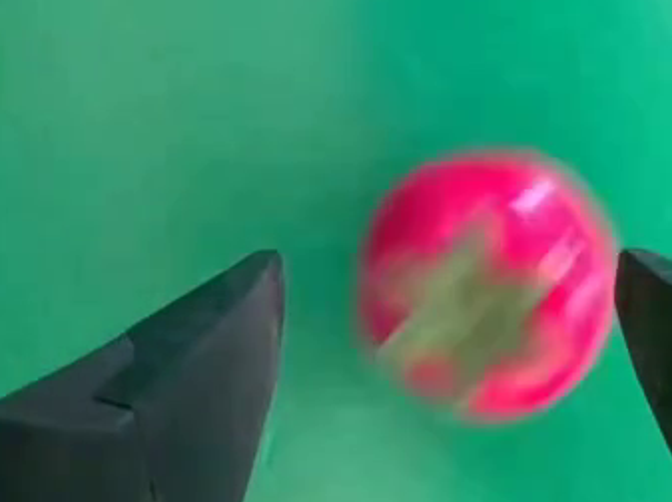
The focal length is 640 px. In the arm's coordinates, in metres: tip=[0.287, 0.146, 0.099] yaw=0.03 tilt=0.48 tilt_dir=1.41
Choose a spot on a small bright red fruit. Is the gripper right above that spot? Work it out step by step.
Small bright red fruit: pixel (487, 285)
Spot straight below the gripper: (427, 260)
Error right in the picture ≈ 0.014 m
Error up in the picture ≈ -0.005 m
Picture right, in the arm's axes = (cos(yaw), sin(yaw)) = (cos(0.03), sin(0.03)) = (1.000, 0.030)
Picture up, in the arm's axes = (-sin(yaw), cos(yaw)) = (-0.030, 1.000)
Move = error right · picture right + error up · picture up = 0.014 · (1.000, 0.030) + (-0.005) · (-0.030, 1.000) = (0.014, -0.005) m
Goal = tip + move = (0.287, 0.146) + (0.014, -0.005) = (0.301, 0.141) m
Length of the move = √(0.014² + (-0.005)²) = 0.015 m
Lined up (within 0.02 m)? 0.015 < 0.02, so yes
